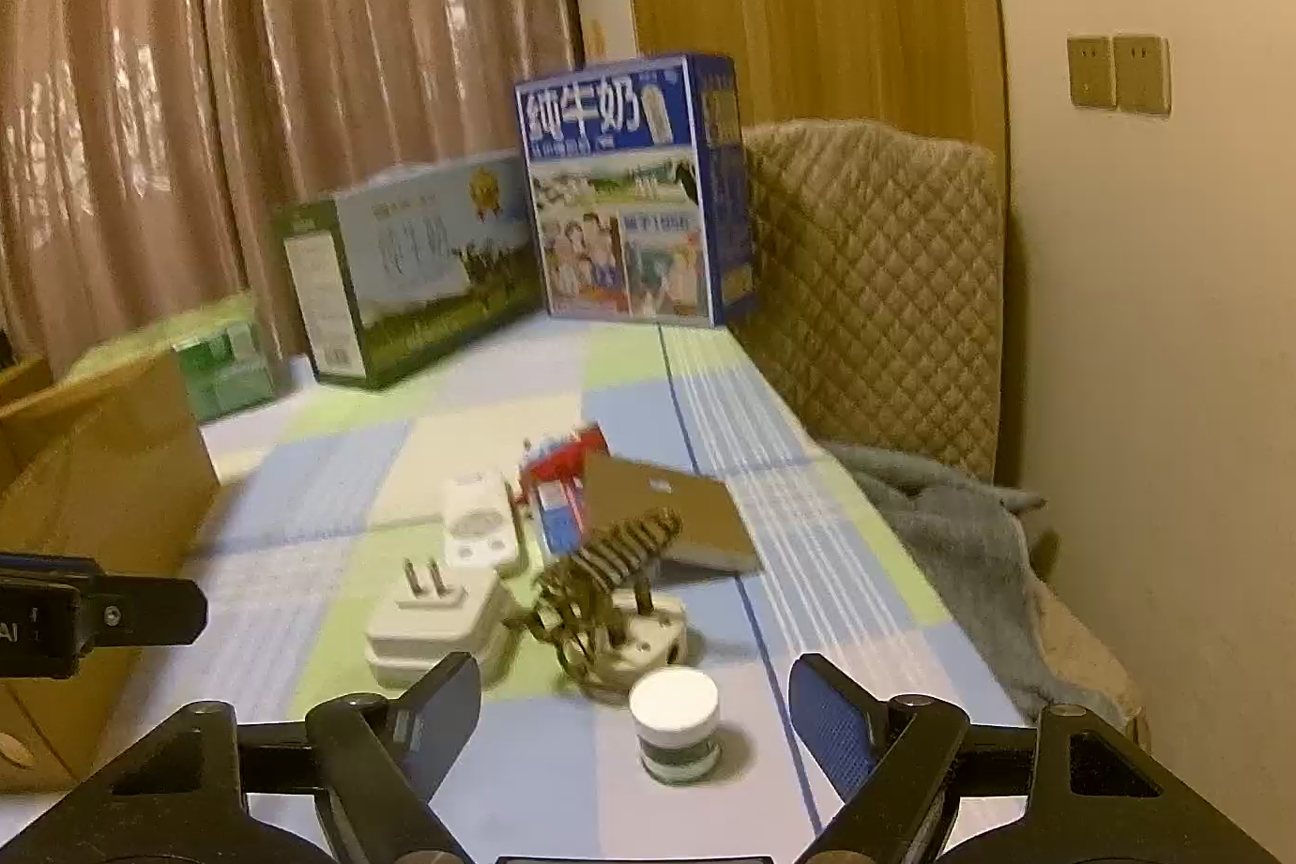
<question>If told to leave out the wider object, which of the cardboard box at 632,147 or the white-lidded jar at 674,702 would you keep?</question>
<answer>The white-lidded jar.</answer>
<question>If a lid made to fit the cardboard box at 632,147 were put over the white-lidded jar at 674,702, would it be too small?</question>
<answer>No.</answer>
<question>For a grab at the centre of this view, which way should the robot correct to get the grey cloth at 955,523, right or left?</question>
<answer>Right.</answer>
